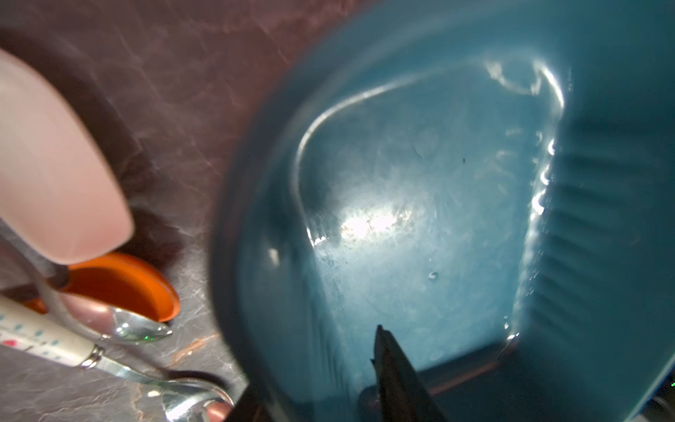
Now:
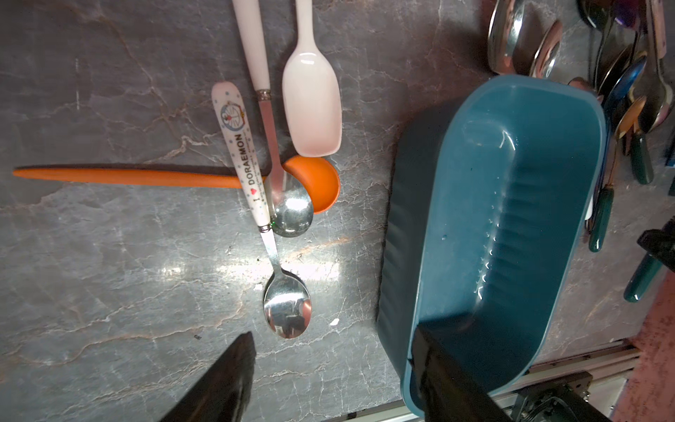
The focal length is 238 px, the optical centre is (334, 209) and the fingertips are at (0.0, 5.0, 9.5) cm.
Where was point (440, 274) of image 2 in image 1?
[443, 316]
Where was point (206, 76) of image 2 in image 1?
out of view
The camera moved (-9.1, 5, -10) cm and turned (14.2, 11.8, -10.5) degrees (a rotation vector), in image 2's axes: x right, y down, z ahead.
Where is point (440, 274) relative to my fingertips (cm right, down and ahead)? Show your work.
In image 1: (443, 316)
Lens distortion: small
Corrected for the turn = (443, 316) rotated by (-14.2, -11.8, 10.5) degrees = (373, 403)
Shift in y = 403 - 274 = 129 px
Pixels from centre = 403 - 209 = 194 px
Depth = (focal length · move down - pixels from centre · move ahead) / shift = (238 · 5 - 194 · (-10)) / 129 = (1190 - (-1940)) / 129 = 3130 / 129 = 24.3 cm
Right of the camera ≈ 10.8 cm
Down from the camera ≈ 6.2 cm
Offset = (right, down, depth) - fingertips = (10.8, 6.2, 24.3) - (0.0, 5.0, 9.5) = (10.8, 1.2, 14.8) cm
Between the fingers? no
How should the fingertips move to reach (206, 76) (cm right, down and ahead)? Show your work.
In image 1: out of view, so can't triangulate
Depth ≈ 14.1 cm
Right of the camera ≈ -7.6 cm
Down from the camera ≈ -7.4 cm
Offset = (right, down, depth) - fingertips = (-7.6, -7.4, 14.1) - (0.0, 5.0, 9.5) = (-7.6, -12.4, 4.6) cm
Between the fingers? no
